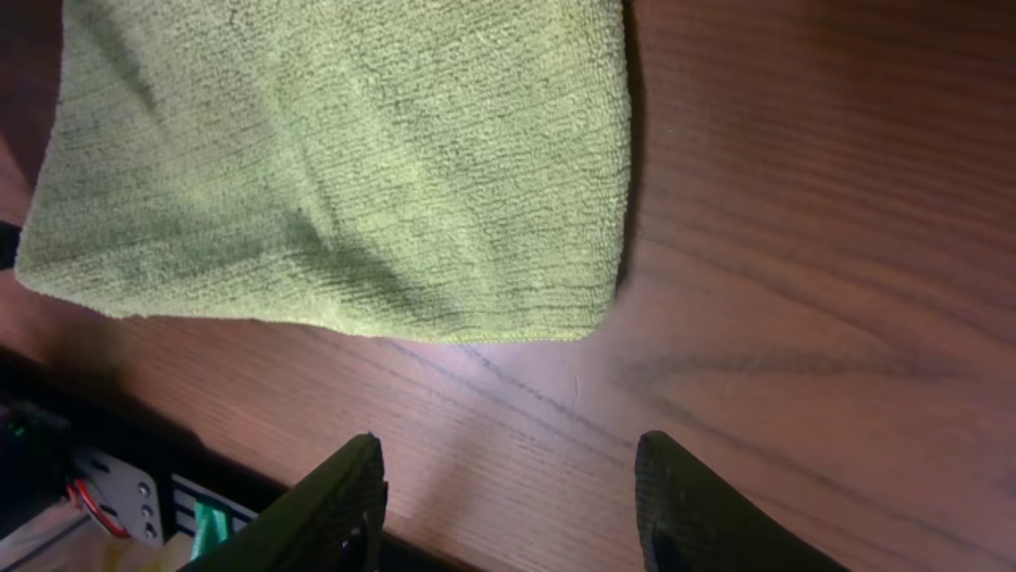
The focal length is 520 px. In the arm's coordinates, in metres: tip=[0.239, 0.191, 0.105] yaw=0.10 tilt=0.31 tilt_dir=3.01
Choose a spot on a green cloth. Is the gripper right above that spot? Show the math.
Green cloth: pixel (337, 166)
Going straight down, the gripper lands at: (591, 279)
Gap right in the picture ≈ -0.108 m
Gap up in the picture ≈ 0.037 m
Picture right, in the arm's axes = (cos(yaw), sin(yaw)) = (cos(0.10), sin(0.10)) = (0.995, 0.100)
Picture up, in the arm's axes = (-sin(yaw), cos(yaw)) = (-0.100, 0.995)
Move = gap right × picture right + gap up × picture up = -0.108 × (0.995, 0.100) + 0.037 × (-0.100, 0.995) = (-0.111, 0.026) m
New position = tip + move = (0.239, 0.191) + (-0.111, 0.026) = (0.128, 0.217) m
Distance to move = √((-0.111)² + 0.026²) = 0.114 m
Lined up (within 0.02 m)? 0.114 ≥ 0.02, so no
